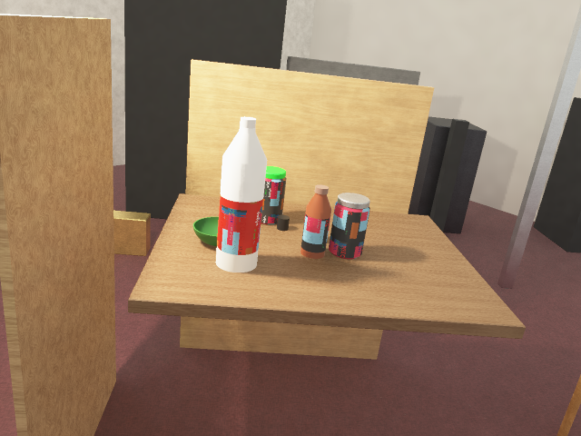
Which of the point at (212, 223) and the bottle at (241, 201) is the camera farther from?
The point at (212, 223)
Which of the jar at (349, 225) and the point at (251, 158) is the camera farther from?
The jar at (349, 225)
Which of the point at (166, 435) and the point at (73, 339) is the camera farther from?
The point at (166, 435)
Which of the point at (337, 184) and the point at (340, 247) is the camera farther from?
The point at (337, 184)
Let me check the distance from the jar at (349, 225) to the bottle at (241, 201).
27.5 centimetres
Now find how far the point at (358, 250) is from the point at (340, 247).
4.2 centimetres
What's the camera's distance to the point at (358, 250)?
113.8 centimetres
